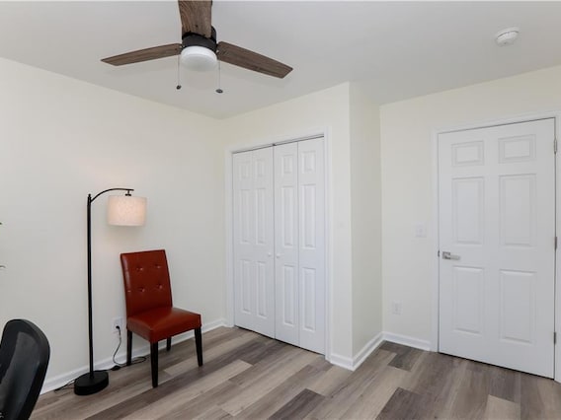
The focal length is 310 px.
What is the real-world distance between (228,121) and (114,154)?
1374mm

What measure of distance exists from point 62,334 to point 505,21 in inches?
147

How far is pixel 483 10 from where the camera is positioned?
5.57 feet

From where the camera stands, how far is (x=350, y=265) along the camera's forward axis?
269 cm

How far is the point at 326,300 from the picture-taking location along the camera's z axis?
285 cm

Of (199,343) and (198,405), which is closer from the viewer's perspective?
(198,405)

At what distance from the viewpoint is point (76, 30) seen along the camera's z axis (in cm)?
189

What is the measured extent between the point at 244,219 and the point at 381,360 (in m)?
2.00

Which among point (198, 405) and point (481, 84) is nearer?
point (198, 405)

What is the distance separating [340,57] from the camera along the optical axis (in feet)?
7.38

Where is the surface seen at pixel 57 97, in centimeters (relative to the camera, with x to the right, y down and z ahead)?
(-175, -89, 247)

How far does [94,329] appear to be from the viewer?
8.73 feet

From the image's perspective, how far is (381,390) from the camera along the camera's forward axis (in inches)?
91.5

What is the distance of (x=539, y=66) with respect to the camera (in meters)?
2.35

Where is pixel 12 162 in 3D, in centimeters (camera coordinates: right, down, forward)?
(-193, -34, 226)

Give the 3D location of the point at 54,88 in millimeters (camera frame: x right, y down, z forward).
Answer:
(-1766, -955, 2454)

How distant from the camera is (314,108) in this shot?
2.91 metres

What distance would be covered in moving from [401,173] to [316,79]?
128 centimetres

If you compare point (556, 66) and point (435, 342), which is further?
point (435, 342)

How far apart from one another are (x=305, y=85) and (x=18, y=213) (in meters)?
2.45

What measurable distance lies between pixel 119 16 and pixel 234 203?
221cm
